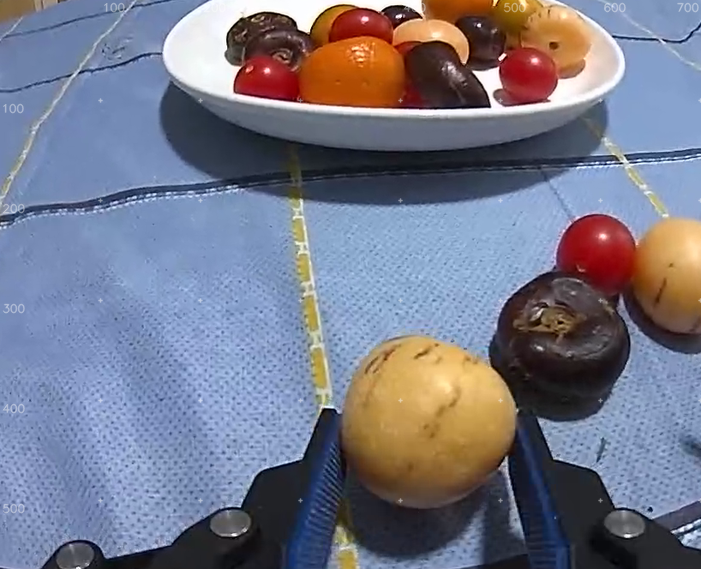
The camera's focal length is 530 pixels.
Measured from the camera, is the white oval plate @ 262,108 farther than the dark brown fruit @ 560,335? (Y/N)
Y
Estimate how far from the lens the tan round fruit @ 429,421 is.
The depth is 9.6 centimeters.
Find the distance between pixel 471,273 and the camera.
About 18.1 centimeters.
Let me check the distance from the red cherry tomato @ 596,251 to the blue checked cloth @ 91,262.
18.6 centimeters
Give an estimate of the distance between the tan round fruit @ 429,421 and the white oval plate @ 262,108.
Somewhere around 14.3 centimeters.
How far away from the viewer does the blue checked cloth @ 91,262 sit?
Looks like 19.3 centimeters.
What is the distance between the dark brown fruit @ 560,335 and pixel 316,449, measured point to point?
Roughly 7.6 centimeters in a straight line.
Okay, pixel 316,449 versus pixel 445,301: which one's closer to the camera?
Should be pixel 316,449.
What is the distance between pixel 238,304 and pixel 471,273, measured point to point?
~8.1 centimeters
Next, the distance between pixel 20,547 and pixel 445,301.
Somewhere around 15.7 centimeters.
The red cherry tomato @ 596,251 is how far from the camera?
It's about 15.5 centimeters away.
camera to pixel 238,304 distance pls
It's roughly 17.6 centimeters from the lens.
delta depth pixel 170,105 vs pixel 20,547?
It's 15.9 centimeters farther away.
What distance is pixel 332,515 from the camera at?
I'd estimate 10.5 centimeters.
